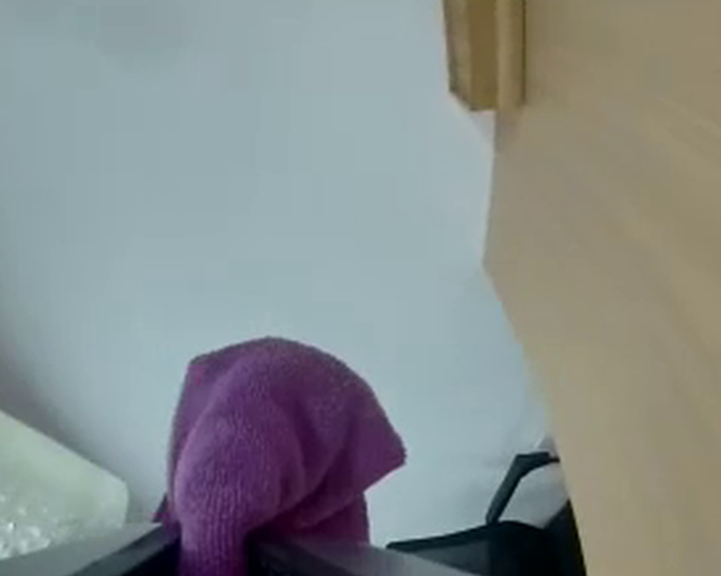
(1) If I'm looking through this camera, how far away is the cloth, in centimeters? Round it. Answer in a sentence.
Solution: The camera sees the cloth at a depth of 9 cm.
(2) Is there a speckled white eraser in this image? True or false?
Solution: false
